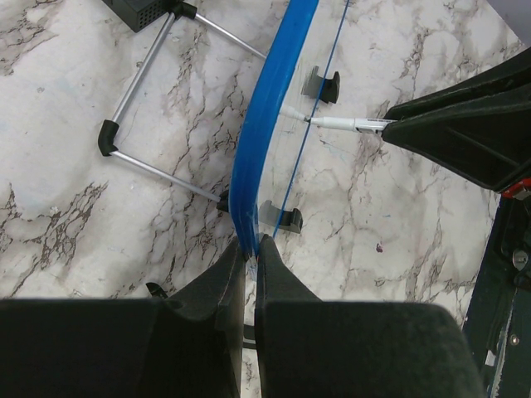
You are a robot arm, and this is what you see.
<question>How far forward is the marker at pixel (348, 123), measured from the fingertips along where the gripper points?</question>
<answer>Approx. 9.8 centimeters.</answer>
<question>Determine if the marker at pixel (348, 123) is positioned left of the end effector.</question>
<answer>No</answer>
